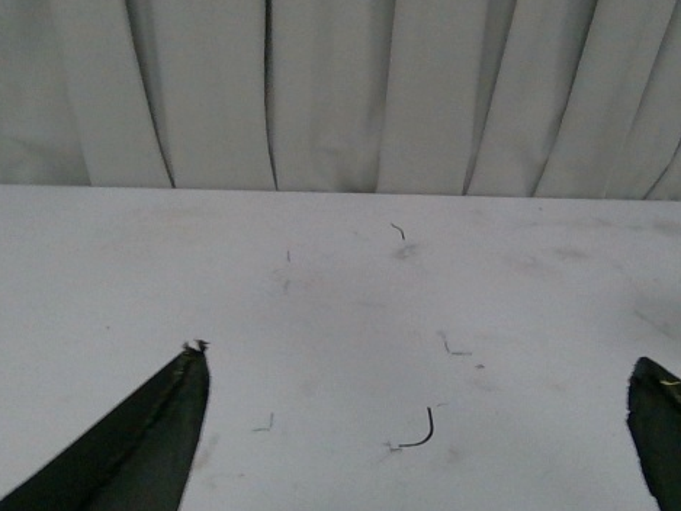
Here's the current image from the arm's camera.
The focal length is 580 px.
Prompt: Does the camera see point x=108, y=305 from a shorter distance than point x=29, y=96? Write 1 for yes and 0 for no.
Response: 1

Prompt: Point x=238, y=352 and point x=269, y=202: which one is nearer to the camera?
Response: point x=238, y=352

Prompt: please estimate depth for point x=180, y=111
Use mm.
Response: 625 mm

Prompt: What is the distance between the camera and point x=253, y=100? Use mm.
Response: 613 mm

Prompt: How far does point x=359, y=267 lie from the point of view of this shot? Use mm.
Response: 576 mm

